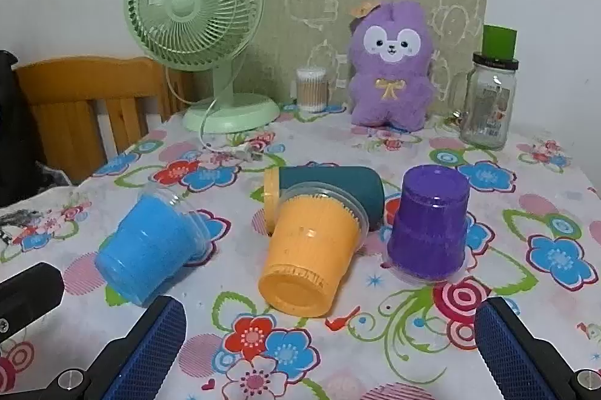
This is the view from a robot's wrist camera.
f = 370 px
If a hook dragged the blue cup at (151,252) horizontally until it reached the nearer side edge of the picture, would it move right or left? -> Left.
If the camera focused exactly on the blue cup at (151,252), would the purple plush toy at (390,65) be blurred because it lies behind the focus or in front of the focus? -> Behind the focus.
The purple plush toy at (390,65) is bigger than the purple cup at (429,225) in real life: false or true? -> True.
If the purple plush toy at (390,65) and the orange cup at (314,255) swapped places, would the purple plush toy at (390,65) look bigger to the camera afterward? -> Yes.
To move the view from the purple plush toy at (390,65) over to the green desk fan at (196,25), should the camera pan left or right? -> Left.
If the purple cup at (429,225) were moved slightly rightward in the frame, would it get farther from the orange cup at (314,255) in the image? -> Yes.
